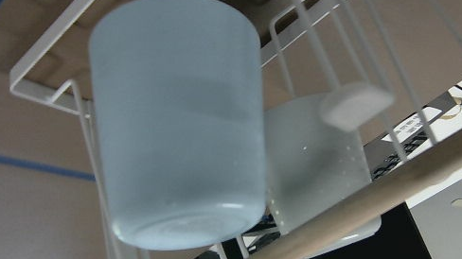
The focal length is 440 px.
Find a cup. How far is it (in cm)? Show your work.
Position in the image: (175, 62)
Endpoints: (97, 125), (262, 116)
Span in pixels = √((262 - 97)² + (125 - 116)²) = 165 px
True span ≈ 6.4 cm
Distance from the camera = focal length · true span / span in pixels = 440 · 6.4 / 165 = 17.1 cm
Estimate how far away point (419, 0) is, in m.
0.352
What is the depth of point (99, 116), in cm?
17.3
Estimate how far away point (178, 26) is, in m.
0.166
